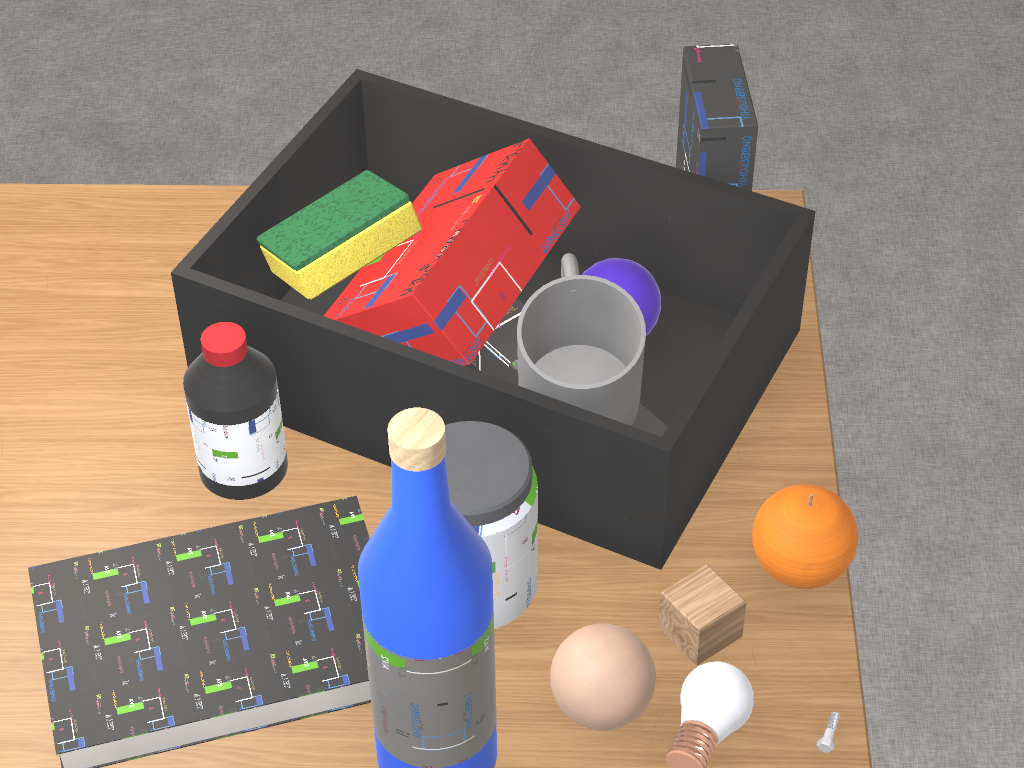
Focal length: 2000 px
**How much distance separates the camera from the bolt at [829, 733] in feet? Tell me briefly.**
It's about 4 feet away.

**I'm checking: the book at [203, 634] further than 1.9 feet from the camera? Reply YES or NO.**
YES

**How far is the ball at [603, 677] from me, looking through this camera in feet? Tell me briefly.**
About 4 feet.

